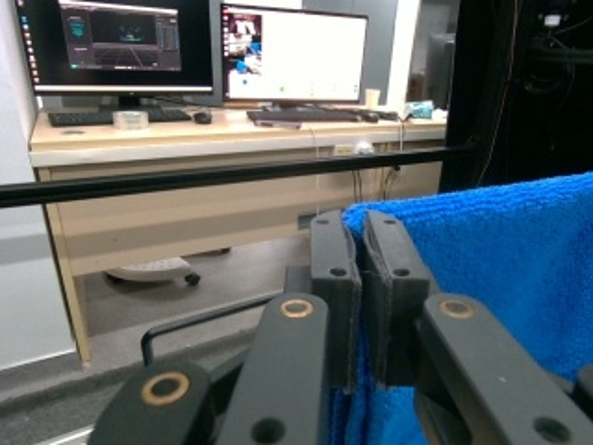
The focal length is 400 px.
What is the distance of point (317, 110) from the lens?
1.697 metres

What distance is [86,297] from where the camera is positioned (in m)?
1.699

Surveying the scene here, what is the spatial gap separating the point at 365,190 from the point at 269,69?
619 millimetres

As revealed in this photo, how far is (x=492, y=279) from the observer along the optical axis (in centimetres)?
15.2

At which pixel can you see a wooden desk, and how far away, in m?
(197, 212), 1.370 m

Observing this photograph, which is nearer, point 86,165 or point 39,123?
point 86,165

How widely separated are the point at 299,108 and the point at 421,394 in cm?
172.3

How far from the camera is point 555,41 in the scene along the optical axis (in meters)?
1.233

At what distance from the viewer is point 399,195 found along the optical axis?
1.692m

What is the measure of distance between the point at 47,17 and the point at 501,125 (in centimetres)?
152.1

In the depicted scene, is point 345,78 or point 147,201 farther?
point 345,78

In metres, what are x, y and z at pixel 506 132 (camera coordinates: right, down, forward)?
(0.724, -0.309, 1.351)

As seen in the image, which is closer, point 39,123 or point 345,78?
point 39,123

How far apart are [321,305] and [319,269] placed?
0.012 metres

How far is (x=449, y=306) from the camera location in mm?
70

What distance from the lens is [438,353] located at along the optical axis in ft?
0.206

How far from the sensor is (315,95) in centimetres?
173.3

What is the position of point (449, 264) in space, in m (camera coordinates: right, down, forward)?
(0.051, 0.014, 0.131)

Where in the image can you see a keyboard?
(104, 115)
